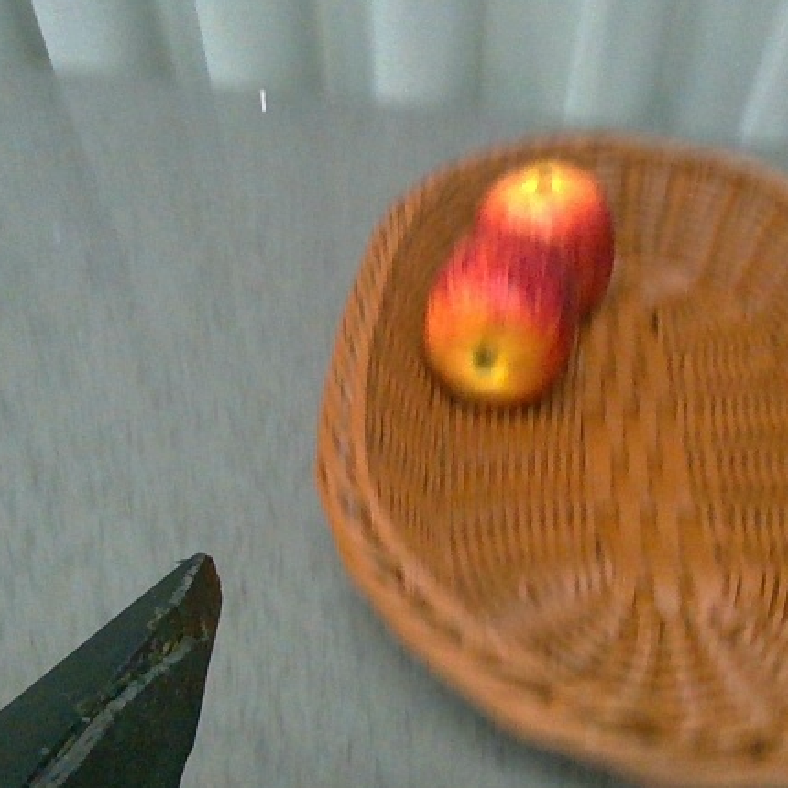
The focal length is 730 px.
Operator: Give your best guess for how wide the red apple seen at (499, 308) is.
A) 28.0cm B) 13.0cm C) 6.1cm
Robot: C) 6.1cm
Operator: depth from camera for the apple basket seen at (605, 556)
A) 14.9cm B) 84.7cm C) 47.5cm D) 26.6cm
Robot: D) 26.6cm
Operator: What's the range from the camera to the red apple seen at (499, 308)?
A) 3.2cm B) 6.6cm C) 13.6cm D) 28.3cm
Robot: D) 28.3cm
